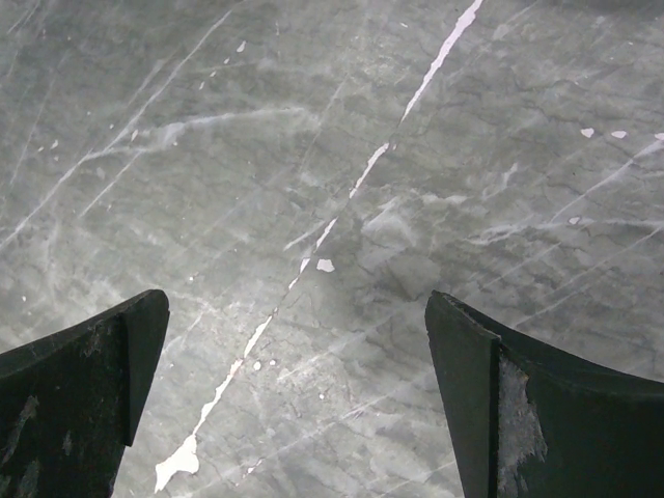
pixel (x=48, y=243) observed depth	27.8 centimeters
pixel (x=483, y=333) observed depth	10.2 centimeters
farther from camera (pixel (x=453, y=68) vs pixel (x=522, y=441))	Pixel (x=453, y=68)
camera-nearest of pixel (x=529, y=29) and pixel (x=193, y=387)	Pixel (x=529, y=29)
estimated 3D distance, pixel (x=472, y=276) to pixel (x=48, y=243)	25.6 centimeters
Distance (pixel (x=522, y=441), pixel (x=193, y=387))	18.7 centimeters
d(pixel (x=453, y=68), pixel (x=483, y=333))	14.1 centimeters
